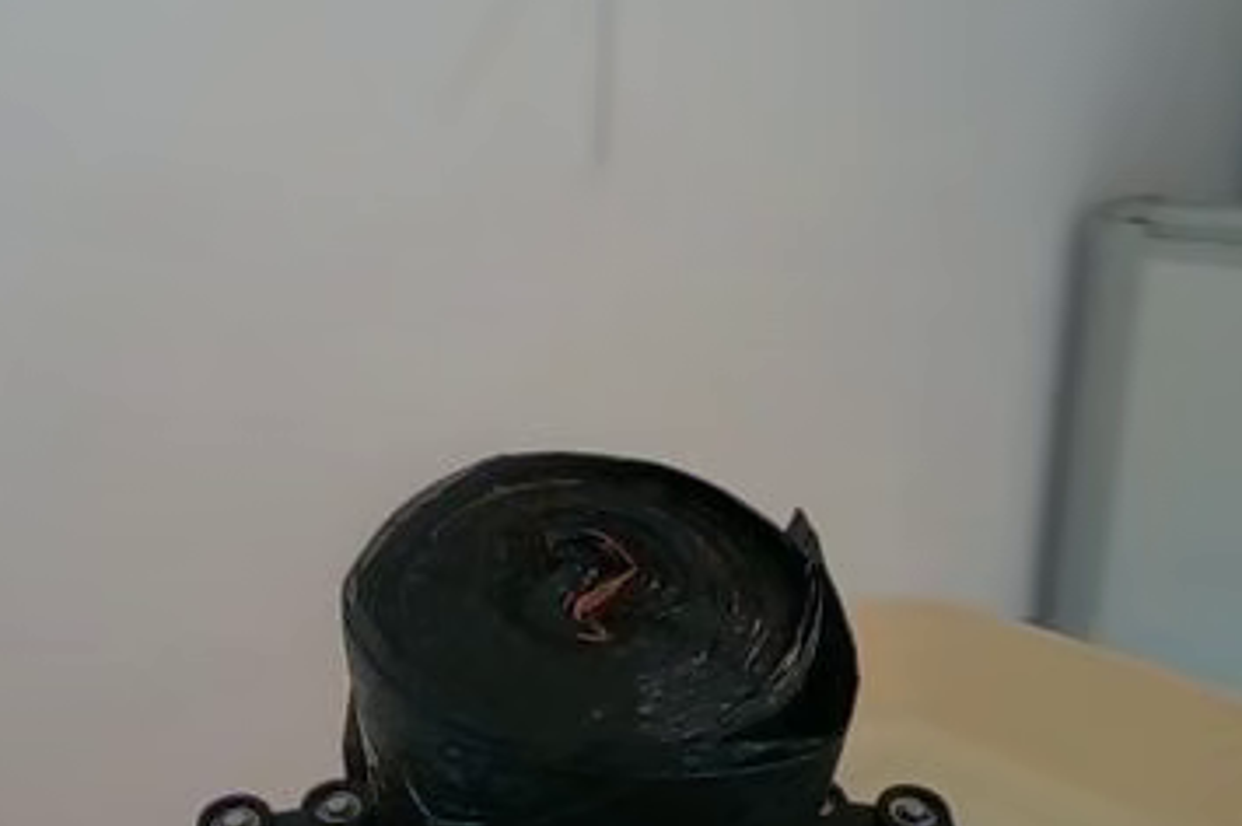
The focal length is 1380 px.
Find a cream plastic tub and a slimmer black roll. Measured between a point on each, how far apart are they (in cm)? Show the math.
Cream plastic tub: at (1145, 810), depth ≈ 67.9 cm
Slimmer black roll: at (600, 666), depth ≈ 13.7 cm
Gap in the image plane ≈ 31.1 cm
Depth gap = 67.9 - 13.7 = 54.2 cm
Straight-line distance = √(gap in the image plane² + depth gap²) = √(31.1² + 54.2²) = 62.5 cm
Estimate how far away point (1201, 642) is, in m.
0.930
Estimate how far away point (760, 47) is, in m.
0.578
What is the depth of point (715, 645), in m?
0.139
